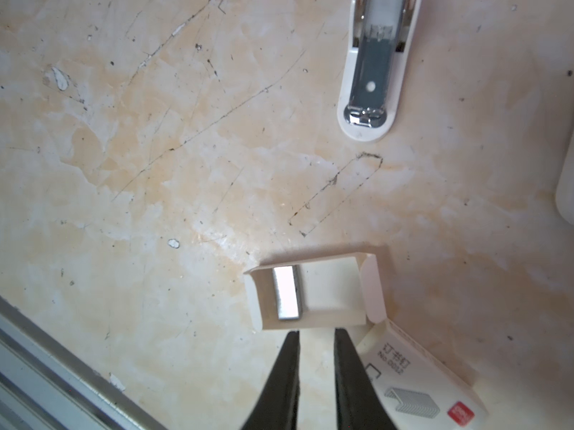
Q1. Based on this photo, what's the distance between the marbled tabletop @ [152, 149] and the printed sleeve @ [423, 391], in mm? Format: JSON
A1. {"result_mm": 188}

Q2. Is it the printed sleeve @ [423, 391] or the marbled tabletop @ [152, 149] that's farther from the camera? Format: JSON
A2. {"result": "marbled tabletop"}

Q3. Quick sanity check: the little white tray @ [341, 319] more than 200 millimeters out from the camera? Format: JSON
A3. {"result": false}

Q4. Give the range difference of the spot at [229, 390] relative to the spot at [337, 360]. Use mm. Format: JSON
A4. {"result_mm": 70}

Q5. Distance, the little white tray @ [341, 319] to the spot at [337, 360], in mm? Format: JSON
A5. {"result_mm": 37}

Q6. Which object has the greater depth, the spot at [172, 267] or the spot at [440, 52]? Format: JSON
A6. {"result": "spot at [172, 267]"}

